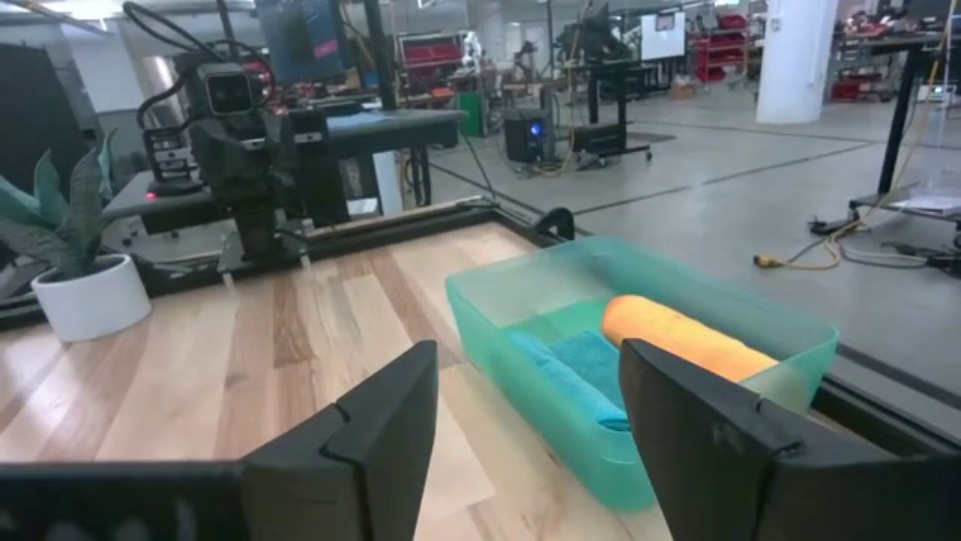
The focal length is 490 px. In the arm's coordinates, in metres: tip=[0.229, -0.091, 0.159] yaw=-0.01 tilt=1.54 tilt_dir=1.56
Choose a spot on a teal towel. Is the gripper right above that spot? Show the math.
Teal towel: at (572, 383)
Spot straight below the gripper: below the image
Offset right in the image ≈ 0.044 m
Offset up in the image ≈ 0.188 m
Image right, in the arm's axes = (cos(yaw), sin(yaw)) = (cos(-0.01), sin(-0.01)) = (1.000, -0.010)
Image up, in the arm's axes = (-sin(yaw), cos(yaw)) = (0.010, 1.000)
Move = offset right × image right + offset up × image up = 0.044 × (1.000, -0.010) + 0.188 × (0.010, 1.000) = (0.046, 0.188) m
New position = tip + move = (0.229, -0.091) + (0.046, 0.188) = (0.275, 0.097) m
Distance to move = √(0.046² + 0.188²) = 0.194 m
Lined up (within 0.02 m)? 0.194 ≥ 0.02, so no
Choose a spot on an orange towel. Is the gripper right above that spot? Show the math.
Orange towel: at (638, 317)
Spot straight below the gripper: below the image
Offset right in the image ≈ 0.113 m
Offset up in the image ≈ 0.271 m
Image right, in the arm's axes = (cos(yaw), sin(yaw)) = (cos(-0.01), sin(-0.01)) = (1.000, -0.010)
Image up, in the arm's axes = (-sin(yaw), cos(yaw)) = (0.010, 1.000)
Move = offset right × image right + offset up × image up = 0.113 × (1.000, -0.010) + 0.271 × (0.010, 1.000) = (0.116, 0.270) m
New position = tip + move = (0.229, -0.091) + (0.116, 0.270) = (0.345, 0.179) m
Distance to move = √(0.116² + 0.270²) = 0.294 m
Lined up (within 0.02 m)? 0.294 ≥ 0.02, so no
